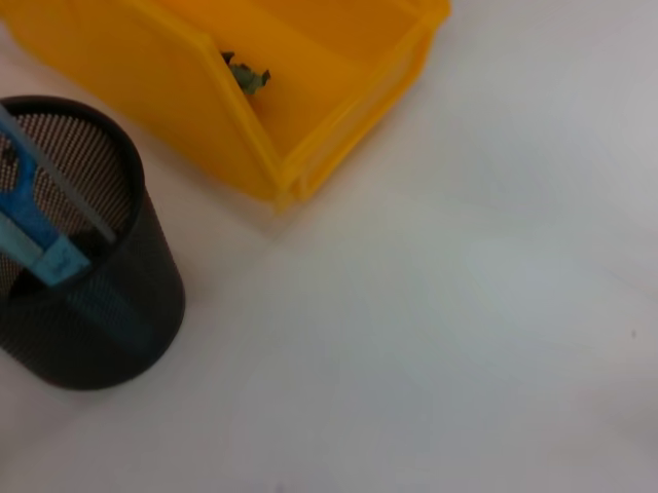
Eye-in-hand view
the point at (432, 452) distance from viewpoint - 0.294 meters
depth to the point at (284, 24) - 0.408 meters
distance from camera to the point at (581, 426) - 0.309 meters
